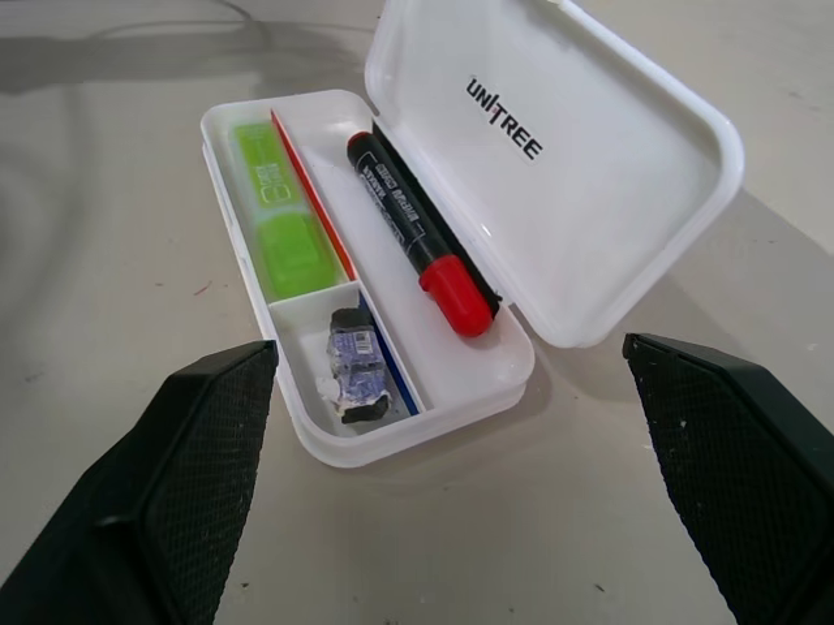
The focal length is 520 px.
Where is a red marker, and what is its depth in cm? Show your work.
Position in the image: (445, 276)
Edges: (402, 245), (433, 224)
Apparent span = √((433 − 402)² + (245 − 224)²) = 37 px
Real span ≈ 1.6 cm
Distance = focal length × real span / apparent span = 520 × 1.6 / 37 = 22.5 cm
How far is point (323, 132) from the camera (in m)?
0.282
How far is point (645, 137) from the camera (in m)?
0.157
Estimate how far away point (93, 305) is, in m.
0.205
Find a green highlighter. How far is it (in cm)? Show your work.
Position in the image: (300, 259)
Edges: (250, 217), (306, 199)
Apparent span = √((306 − 250)² + (217 − 199)²) = 59 px
Real span ≈ 2.5 cm
Distance = focal length × real span / apparent span = 520 × 2.5 / 59 = 22.0 cm
